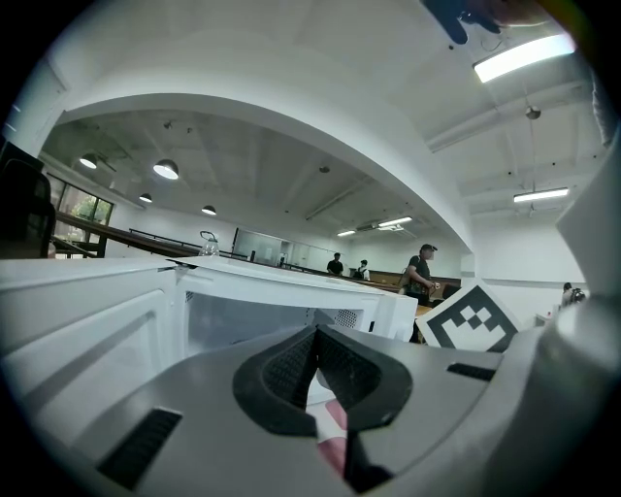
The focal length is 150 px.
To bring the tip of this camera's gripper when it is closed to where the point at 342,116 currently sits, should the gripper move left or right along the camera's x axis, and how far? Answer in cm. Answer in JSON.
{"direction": "right", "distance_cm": 29.2}

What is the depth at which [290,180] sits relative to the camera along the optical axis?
3.878 metres

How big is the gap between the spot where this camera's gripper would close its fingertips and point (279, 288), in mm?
90

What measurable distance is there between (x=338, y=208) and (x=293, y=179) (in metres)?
1.797

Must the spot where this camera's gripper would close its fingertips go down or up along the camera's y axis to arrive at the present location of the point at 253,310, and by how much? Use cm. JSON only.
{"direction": "down", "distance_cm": 12.9}

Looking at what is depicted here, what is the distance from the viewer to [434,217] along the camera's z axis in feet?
6.243

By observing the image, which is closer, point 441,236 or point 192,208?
point 441,236

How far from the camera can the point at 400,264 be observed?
4.524m

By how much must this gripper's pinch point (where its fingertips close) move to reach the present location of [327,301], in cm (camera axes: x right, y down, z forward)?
(1.5, 2.4, 10.7)

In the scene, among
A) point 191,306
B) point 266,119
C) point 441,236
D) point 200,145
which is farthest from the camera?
point 441,236

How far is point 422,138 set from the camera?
5.960 ft

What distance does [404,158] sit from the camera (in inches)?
59.78

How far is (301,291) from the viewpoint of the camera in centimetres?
19.8

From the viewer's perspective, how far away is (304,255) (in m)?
5.616

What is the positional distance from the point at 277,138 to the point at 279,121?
2.001 meters

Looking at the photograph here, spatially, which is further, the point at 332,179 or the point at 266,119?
the point at 332,179

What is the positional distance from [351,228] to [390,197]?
6.566ft

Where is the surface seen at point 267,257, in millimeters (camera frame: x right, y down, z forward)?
(-1689, 265, 5351)

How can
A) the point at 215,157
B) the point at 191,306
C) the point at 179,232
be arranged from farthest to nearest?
the point at 179,232, the point at 215,157, the point at 191,306

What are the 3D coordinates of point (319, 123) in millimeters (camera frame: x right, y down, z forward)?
(64, -1112, 1045)

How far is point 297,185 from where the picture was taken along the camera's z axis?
4115 mm

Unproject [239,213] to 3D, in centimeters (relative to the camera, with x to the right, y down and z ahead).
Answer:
(-269.7, -139.0, 498.7)

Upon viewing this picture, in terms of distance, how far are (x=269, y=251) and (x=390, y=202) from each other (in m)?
4.405

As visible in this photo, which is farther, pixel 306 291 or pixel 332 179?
pixel 332 179

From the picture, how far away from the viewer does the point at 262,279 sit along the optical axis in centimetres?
17.5

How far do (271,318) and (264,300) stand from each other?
11.99 inches

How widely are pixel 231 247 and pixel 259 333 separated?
5306 millimetres
